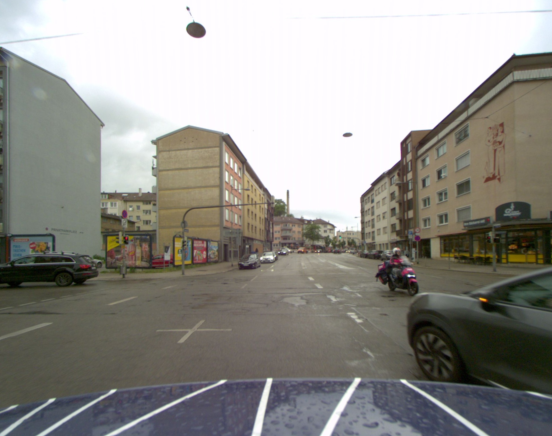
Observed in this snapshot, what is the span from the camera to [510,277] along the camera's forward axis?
66.2 feet

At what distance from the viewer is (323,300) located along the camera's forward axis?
11321mm

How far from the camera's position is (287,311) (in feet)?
30.8

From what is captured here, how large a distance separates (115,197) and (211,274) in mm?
64715

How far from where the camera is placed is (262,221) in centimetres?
6345

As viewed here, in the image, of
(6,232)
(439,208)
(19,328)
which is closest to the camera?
(19,328)

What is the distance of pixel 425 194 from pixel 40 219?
44.4 metres

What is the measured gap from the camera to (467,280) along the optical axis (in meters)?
19.7

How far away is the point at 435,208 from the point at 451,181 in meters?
4.37

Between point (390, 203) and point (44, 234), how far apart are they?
5120 centimetres

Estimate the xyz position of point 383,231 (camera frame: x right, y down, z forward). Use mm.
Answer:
(21834, 3002, 53881)

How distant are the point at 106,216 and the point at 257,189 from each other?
33.4 meters

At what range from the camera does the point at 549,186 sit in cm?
2156

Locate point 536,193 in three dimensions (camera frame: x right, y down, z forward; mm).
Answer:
(20607, -1808, 21529)

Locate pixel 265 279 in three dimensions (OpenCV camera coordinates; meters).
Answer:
(-0.68, 3.75, 15.50)

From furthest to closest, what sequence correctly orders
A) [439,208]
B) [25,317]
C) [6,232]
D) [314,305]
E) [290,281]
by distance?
[439,208] > [6,232] > [290,281] > [314,305] > [25,317]

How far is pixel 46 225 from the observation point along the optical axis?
964 inches

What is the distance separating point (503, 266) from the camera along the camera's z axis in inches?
889

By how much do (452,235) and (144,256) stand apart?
31985mm

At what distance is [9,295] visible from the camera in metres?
10.8

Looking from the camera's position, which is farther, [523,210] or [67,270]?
[523,210]

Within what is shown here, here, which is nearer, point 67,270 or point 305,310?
point 305,310

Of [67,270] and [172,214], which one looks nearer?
[67,270]
